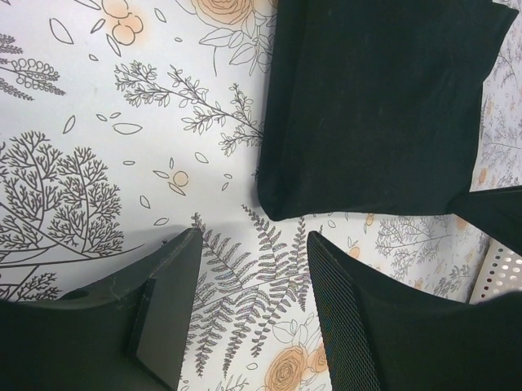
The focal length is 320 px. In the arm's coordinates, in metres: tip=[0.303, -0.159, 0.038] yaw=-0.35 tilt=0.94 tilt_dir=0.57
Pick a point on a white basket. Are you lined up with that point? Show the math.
White basket: pixel (501, 272)
Spot straight below the gripper: (224, 226)
Offset right in the image: about 0.405 m
Offset up in the image: about -0.123 m
Image right, in the arm's axes = (cos(yaw), sin(yaw)) = (cos(-0.35), sin(-0.35)) = (0.939, -0.343)
Image up, in the arm's axes = (-sin(yaw), cos(yaw)) = (0.343, 0.939)
Move = offset right * image right + offset up * image up = 0.405 * (0.939, -0.343) + (-0.123) * (0.343, 0.939) = (0.338, -0.254) m
New position = tip + move = (0.303, -0.159) + (0.338, -0.254) = (0.641, -0.413) m
Length of the move = sqrt(0.338^2 + (-0.254)^2) = 0.423 m
Lined up (within 0.02 m)? 0.423 >= 0.02, so no
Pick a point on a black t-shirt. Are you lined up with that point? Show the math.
Black t-shirt: pixel (372, 122)
Spot straight below the gripper: (224, 226)
Offset right in the image: about 0.103 m
Offset up in the image: about 0.057 m
Image right, in the arm's axes = (cos(yaw), sin(yaw)) = (cos(-0.35), sin(-0.35)) = (0.939, -0.343)
Image up, in the arm's axes = (-sin(yaw), cos(yaw)) = (0.343, 0.939)
Move = offset right * image right + offset up * image up = 0.103 * (0.939, -0.343) + 0.057 * (0.343, 0.939) = (0.116, 0.018) m
New position = tip + move = (0.303, -0.159) + (0.116, 0.018) = (0.419, -0.141) m
Length of the move = sqrt(0.116^2 + 0.018^2) = 0.117 m
Lined up (within 0.02 m)? 0.117 >= 0.02, so no
